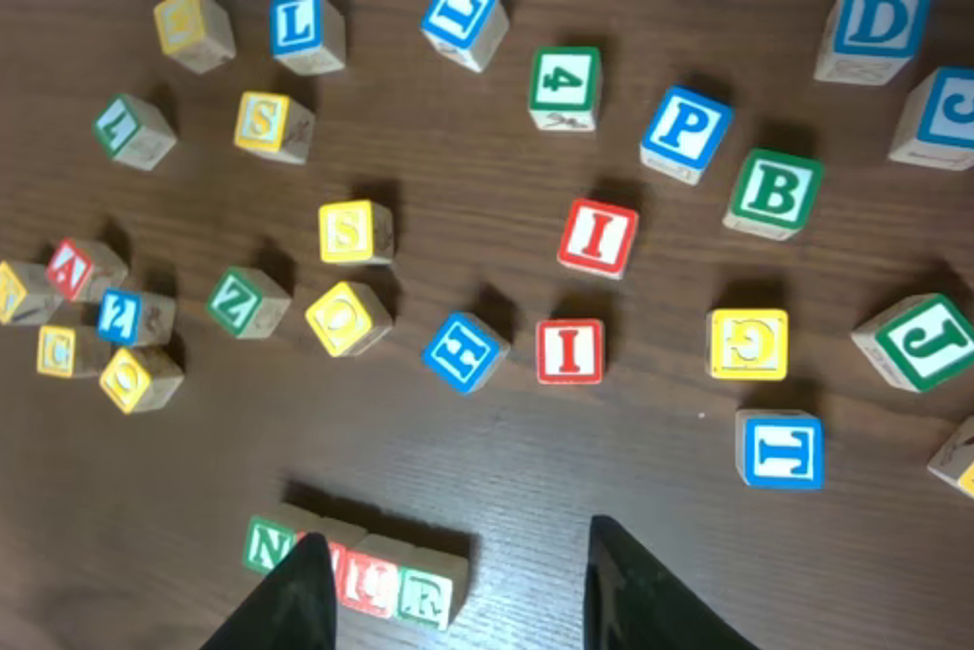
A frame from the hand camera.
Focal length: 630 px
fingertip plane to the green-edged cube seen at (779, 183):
20.0 cm
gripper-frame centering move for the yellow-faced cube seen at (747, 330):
Right by 13.1 cm and down by 3.5 cm
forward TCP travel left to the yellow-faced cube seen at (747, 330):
17.9 cm
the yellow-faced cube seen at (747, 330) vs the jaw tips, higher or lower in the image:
Higher
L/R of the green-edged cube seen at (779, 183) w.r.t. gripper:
Right
